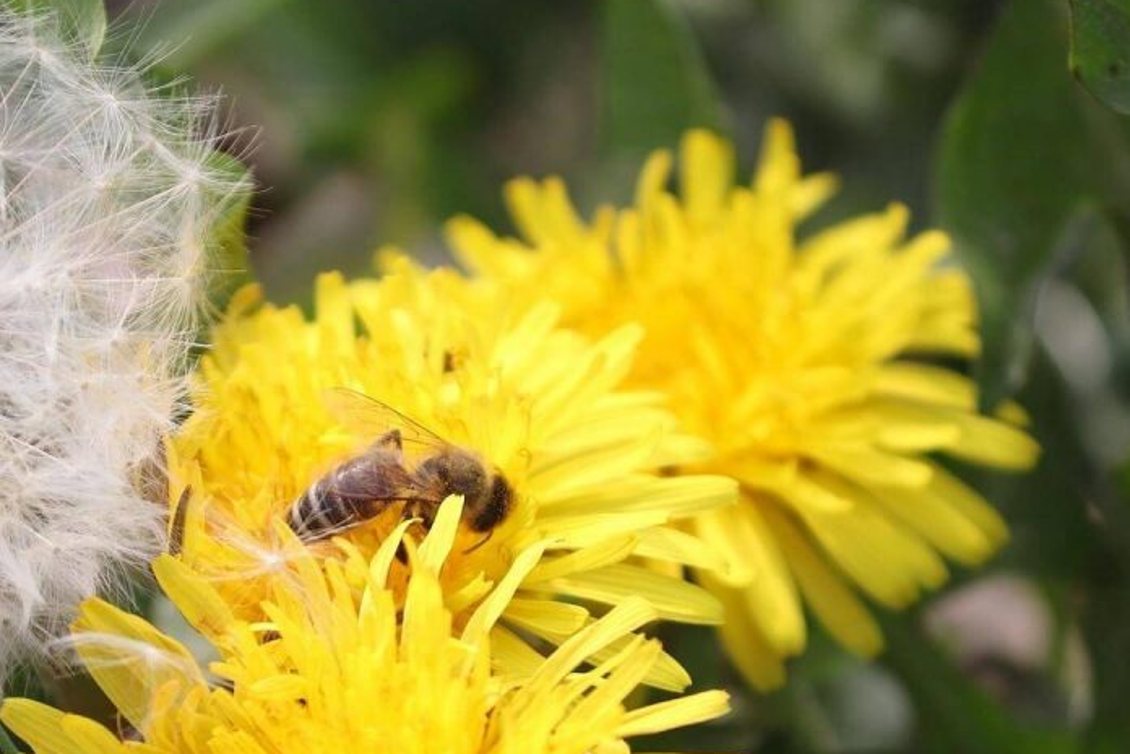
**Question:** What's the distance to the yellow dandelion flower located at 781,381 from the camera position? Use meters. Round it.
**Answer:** 0.17

